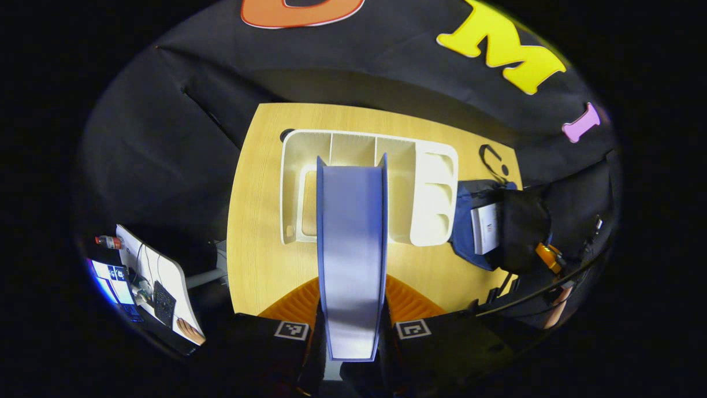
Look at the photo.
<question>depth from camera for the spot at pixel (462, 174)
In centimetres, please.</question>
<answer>55.2 cm.</answer>
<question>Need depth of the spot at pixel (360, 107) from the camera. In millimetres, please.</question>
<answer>534 mm.</answer>
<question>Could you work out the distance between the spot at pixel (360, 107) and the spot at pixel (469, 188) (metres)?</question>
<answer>0.460 m.</answer>
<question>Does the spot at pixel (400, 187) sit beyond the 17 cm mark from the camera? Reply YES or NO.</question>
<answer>YES.</answer>
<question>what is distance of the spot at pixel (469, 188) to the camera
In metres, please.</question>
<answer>0.507 m.</answer>
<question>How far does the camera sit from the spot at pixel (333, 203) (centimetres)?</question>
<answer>10.1 cm.</answer>
